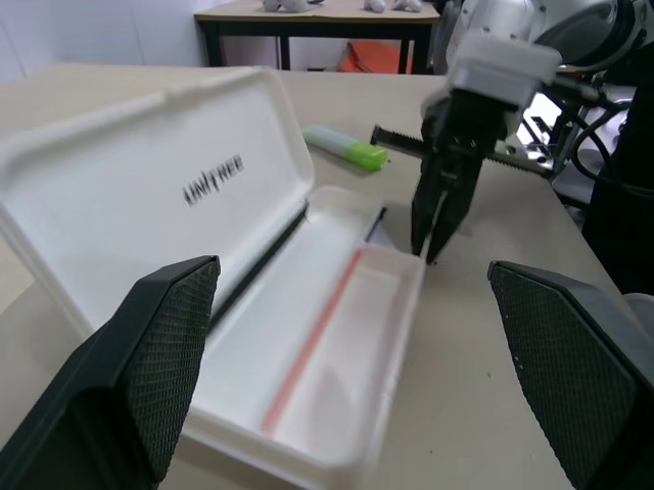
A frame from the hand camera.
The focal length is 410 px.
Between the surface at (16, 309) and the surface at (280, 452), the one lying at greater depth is the surface at (16, 309).
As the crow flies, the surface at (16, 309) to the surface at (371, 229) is 22.1 centimetres.
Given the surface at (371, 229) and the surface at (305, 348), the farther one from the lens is the surface at (371, 229).
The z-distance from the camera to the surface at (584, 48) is 28.6 centimetres.
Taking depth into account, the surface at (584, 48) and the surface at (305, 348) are 28.8 centimetres apart.
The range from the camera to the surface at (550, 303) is 7.5 centimetres.
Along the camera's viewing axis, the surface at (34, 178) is 13.7 centimetres out.
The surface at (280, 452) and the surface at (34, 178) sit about 13.3 centimetres from each other.
